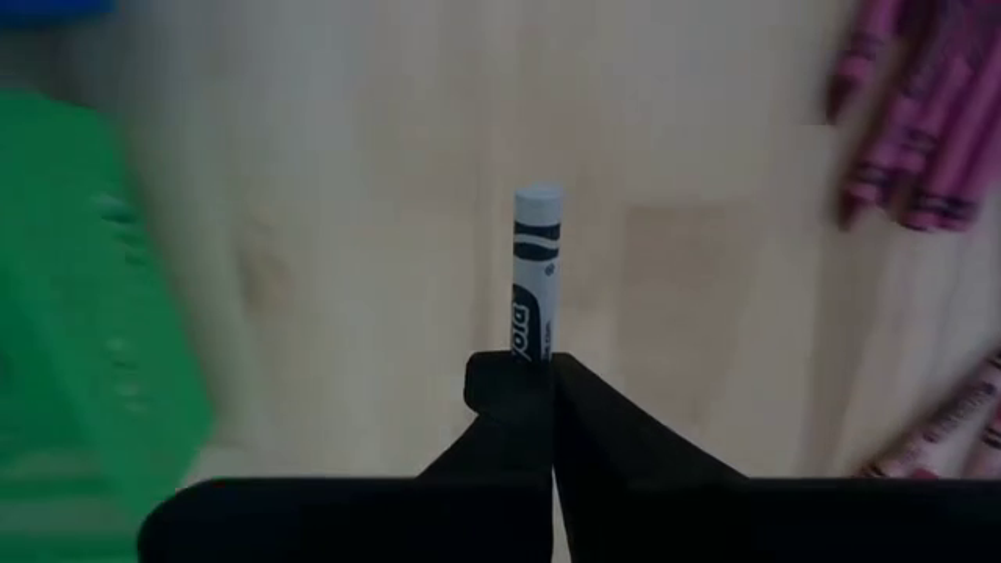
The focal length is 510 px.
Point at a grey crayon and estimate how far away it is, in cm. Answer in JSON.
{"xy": [534, 274], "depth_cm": 9.1}
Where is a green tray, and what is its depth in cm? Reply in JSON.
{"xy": [78, 282], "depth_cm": 14.5}
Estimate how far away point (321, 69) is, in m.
0.161
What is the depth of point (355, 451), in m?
0.211
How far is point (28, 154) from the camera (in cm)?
13.4
